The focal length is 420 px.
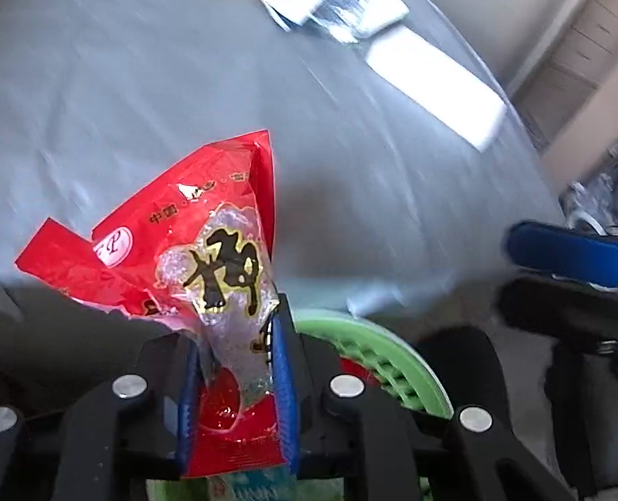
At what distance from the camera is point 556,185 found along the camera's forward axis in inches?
52.73

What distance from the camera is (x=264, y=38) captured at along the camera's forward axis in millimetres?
262

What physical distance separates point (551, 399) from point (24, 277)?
1.440 m

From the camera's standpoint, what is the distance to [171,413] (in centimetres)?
7.2

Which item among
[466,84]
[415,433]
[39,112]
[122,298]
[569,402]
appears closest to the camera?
[415,433]

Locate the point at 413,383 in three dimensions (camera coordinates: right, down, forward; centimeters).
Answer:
(10.0, 12.4, 37.3)

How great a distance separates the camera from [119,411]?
0.217 feet

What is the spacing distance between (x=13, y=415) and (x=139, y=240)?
0.060 meters

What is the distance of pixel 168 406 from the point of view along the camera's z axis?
7.3 centimetres

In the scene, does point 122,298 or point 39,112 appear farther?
point 39,112

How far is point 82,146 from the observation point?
0.175 m

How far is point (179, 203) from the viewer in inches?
4.56

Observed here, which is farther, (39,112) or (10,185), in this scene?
(39,112)

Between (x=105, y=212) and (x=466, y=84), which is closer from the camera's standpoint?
(x=105, y=212)

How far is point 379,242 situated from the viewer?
0.215 meters

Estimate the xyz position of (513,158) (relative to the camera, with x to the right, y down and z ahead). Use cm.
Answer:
(16.3, -6.7, 29.6)

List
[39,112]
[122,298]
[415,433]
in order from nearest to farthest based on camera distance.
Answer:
[415,433], [122,298], [39,112]

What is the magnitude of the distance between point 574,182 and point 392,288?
1.380 metres

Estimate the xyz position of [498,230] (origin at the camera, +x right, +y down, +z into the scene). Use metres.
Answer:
(0.123, -0.010, 0.253)

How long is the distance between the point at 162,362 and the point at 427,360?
464 millimetres

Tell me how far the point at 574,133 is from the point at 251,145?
59.17 inches

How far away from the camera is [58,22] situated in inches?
8.21

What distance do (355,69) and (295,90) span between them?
63 mm
